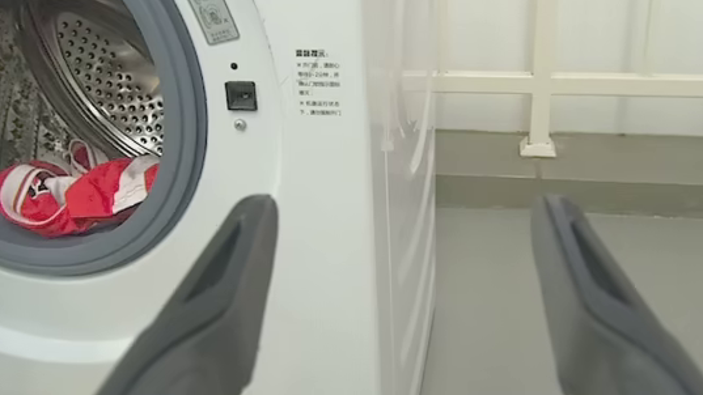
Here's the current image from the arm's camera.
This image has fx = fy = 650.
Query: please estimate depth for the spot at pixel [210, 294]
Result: About 89mm
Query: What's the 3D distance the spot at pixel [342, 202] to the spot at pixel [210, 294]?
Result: About 394mm
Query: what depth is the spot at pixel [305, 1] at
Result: About 424mm
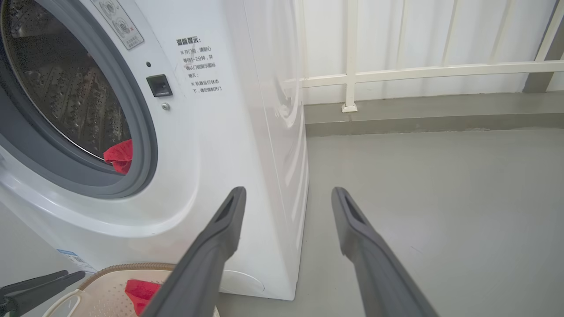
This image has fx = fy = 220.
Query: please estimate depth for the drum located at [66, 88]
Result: About 520mm
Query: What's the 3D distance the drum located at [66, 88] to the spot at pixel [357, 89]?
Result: About 1221mm
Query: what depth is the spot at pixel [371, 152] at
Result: About 943mm
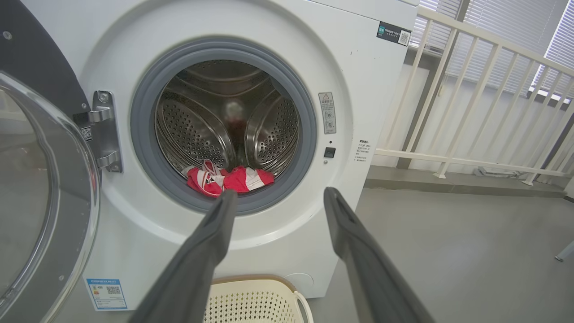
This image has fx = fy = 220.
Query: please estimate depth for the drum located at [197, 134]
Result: About 777mm
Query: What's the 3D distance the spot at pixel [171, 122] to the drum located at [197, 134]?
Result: About 92mm
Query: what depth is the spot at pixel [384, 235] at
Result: About 1062mm
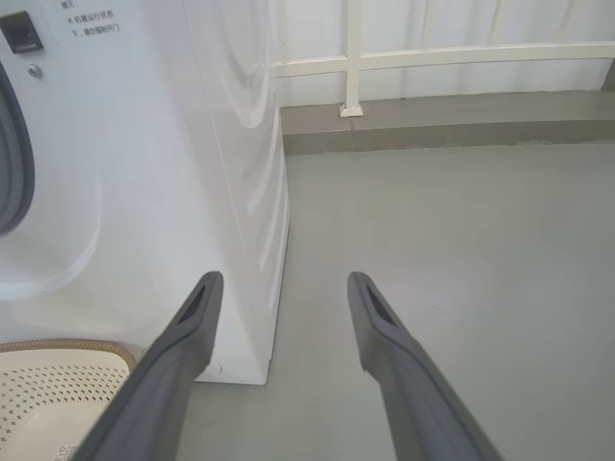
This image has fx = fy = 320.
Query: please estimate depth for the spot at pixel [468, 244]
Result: About 722mm
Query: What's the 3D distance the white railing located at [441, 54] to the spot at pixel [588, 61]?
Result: About 560mm
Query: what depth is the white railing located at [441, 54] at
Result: About 1085mm
